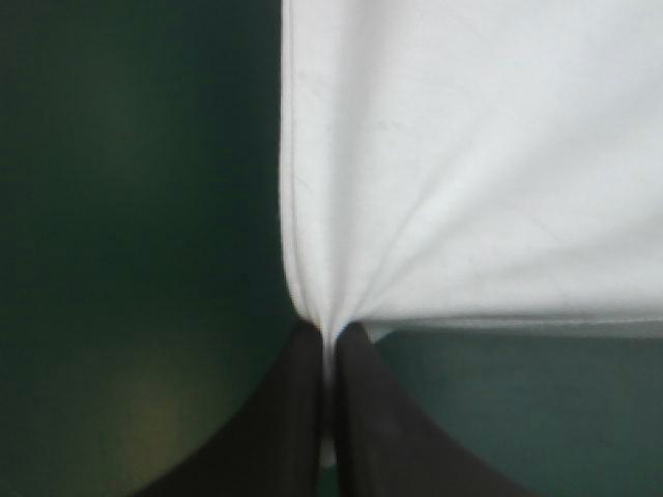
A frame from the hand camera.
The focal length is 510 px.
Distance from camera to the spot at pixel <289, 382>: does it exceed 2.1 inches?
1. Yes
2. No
1
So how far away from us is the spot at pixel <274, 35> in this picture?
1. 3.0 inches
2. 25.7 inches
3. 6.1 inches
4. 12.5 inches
4
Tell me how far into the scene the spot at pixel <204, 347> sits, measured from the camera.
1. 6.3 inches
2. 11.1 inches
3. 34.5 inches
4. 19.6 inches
2
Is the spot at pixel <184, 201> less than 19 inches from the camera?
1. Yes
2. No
1
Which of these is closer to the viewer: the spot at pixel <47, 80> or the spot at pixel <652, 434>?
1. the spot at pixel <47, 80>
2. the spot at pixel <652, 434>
2
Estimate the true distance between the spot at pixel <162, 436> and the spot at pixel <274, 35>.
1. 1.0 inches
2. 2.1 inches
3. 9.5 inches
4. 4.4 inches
3
